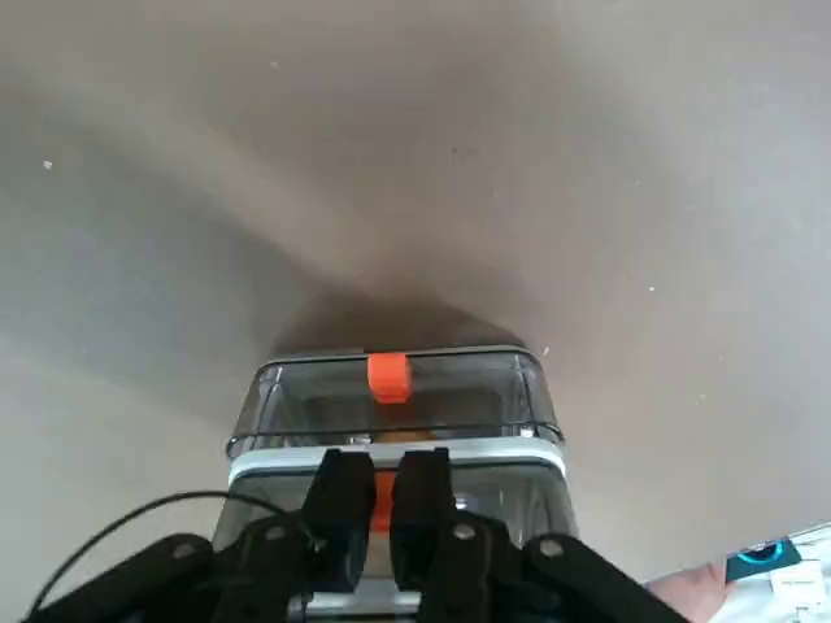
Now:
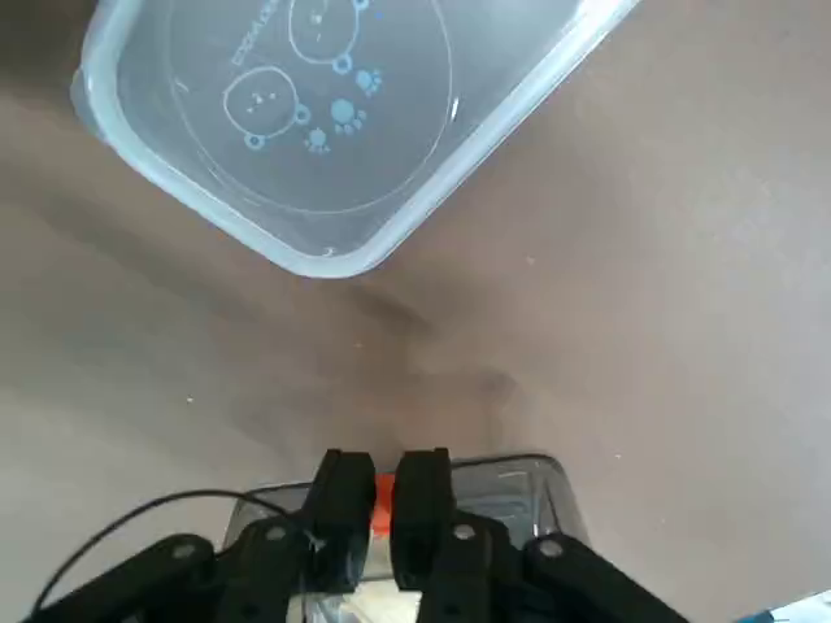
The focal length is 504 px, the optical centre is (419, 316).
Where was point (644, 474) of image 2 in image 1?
[686, 321]
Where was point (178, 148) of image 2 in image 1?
out of view
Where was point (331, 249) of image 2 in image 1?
out of view
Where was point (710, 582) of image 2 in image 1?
[752, 488]
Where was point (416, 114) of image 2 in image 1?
out of view
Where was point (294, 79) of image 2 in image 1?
out of view
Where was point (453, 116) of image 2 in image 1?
out of view
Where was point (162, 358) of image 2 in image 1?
out of view
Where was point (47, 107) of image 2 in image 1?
out of view
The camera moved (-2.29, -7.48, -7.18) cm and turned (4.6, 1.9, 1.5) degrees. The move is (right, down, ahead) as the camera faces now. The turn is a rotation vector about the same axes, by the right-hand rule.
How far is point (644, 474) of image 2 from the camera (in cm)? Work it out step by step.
Same point in image 1: (686, 321)
Lens distortion: small
Corrected for the turn = (686, 321) rotated by (-4.6, -1.9, -1.5) degrees = (666, 354)
Disparity in y = 354 - 474 = -120 px
Pixels from centre = 354 - 316 = 38 px
Depth = (focal length * move down - pixels from centre * move ahead) / disparity = (504 * (-7.48) - 38 * (-7.18)) / (-120) = (-3769.92 - (-272.84)) / (-120) = -3497.08 / (-120) = 29.1 cm
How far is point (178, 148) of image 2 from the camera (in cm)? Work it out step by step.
Same point in image 1: out of view, so can't triangulate
Depth by eye: about 16.9 cm
